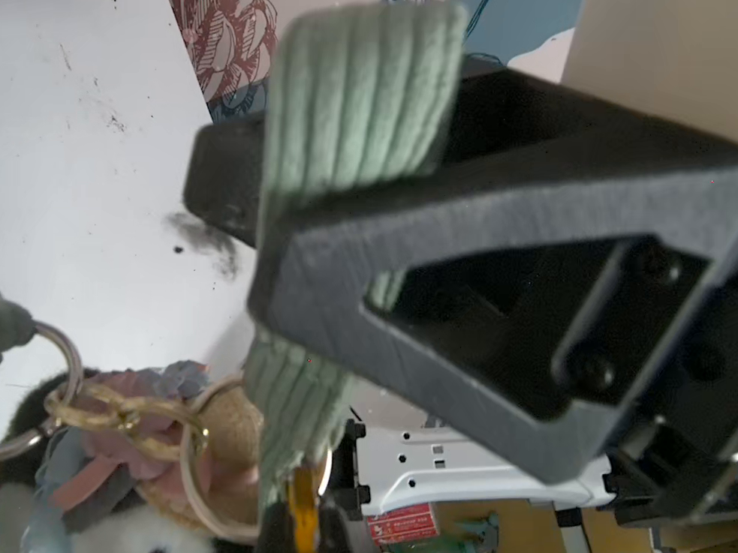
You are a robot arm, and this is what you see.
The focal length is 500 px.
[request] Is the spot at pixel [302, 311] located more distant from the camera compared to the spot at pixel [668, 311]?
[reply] Nope.
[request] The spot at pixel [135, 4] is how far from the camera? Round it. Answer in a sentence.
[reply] The camera sees the spot at pixel [135, 4] at a depth of 51 centimetres.
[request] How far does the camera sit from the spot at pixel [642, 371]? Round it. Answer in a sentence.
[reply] The range from the camera to the spot at pixel [642, 371] is 10 centimetres.
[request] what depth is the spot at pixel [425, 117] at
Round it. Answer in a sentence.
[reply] The estimated depth of the spot at pixel [425, 117] from the camera is 7 centimetres.
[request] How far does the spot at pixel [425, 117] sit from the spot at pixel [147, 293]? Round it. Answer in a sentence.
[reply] As the crow flies, the spot at pixel [147, 293] to the spot at pixel [425, 117] is 43 centimetres.
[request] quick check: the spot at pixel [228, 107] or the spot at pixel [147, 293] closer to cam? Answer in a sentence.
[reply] Between the spot at pixel [228, 107] and the spot at pixel [147, 293], the one closer to the camera is the spot at pixel [147, 293].
